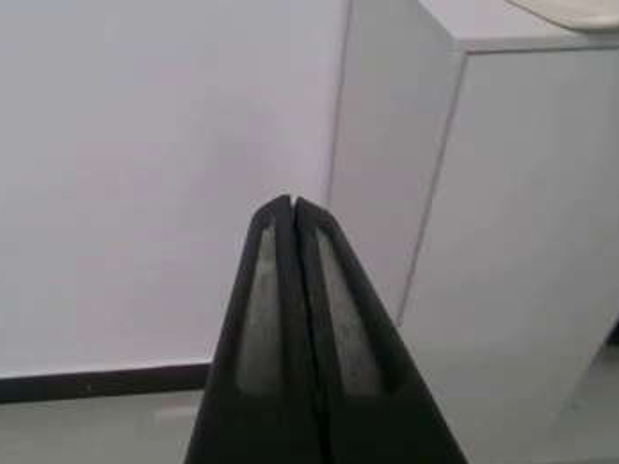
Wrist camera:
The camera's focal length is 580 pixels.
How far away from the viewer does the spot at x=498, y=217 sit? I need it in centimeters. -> 46 cm
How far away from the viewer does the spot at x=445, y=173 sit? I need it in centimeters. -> 42 cm
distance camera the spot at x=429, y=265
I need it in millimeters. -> 480 mm
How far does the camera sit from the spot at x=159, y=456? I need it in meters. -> 0.88 m
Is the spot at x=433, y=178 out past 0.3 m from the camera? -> Yes
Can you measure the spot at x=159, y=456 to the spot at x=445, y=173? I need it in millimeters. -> 685 mm
